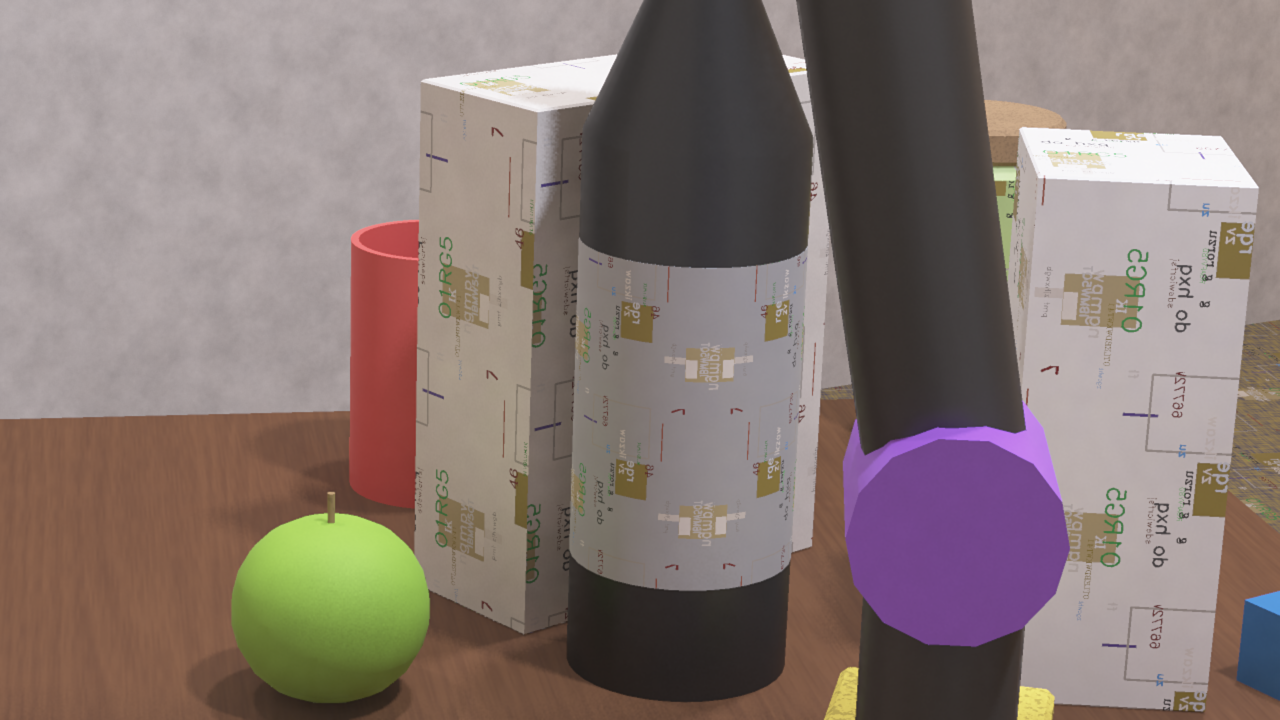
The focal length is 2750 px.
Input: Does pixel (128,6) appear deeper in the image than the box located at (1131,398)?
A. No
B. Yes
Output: B. Yes
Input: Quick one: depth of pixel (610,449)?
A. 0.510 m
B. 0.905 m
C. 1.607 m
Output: B. 0.905 m
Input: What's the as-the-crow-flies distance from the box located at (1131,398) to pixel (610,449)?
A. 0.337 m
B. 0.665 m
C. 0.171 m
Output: C. 0.171 m
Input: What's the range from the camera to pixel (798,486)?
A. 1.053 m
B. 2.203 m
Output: A. 1.053 m
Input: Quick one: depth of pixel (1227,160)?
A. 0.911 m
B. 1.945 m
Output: A. 0.911 m
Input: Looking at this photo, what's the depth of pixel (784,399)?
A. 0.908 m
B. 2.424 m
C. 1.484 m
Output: A. 0.908 m
